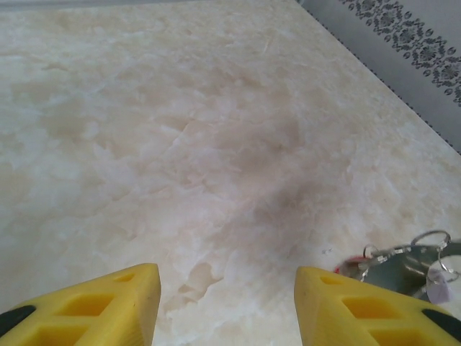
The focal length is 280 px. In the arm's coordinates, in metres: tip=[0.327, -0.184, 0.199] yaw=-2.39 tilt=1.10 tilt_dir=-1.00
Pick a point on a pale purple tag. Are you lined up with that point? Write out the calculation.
Pale purple tag: at (436, 279)
Where the gripper would land if lowered straight down: (152, 336)
Offset right in the picture ≈ 0.155 m
Offset up in the picture ≈ 0.024 m
Picture right, in the arm's axes = (cos(yaw), sin(yaw)) = (cos(-2.39), sin(-2.39)) = (-0.731, -0.683)
Picture up, in the arm's axes = (-sin(yaw), cos(yaw)) = (0.683, -0.731)
Move = offset right * picture right + offset up * picture up = 0.155 * (-0.731, -0.683) + 0.024 * (0.683, -0.731) = (-0.097, -0.123) m
New position = tip + move = (0.327, -0.184) + (-0.097, -0.123) = (0.230, -0.307) m
Length of the move = sqrt((-0.097)^2 + (-0.123)^2) = 0.157 m
Lined up (within 0.02 m)? 0.157 >= 0.02, so no
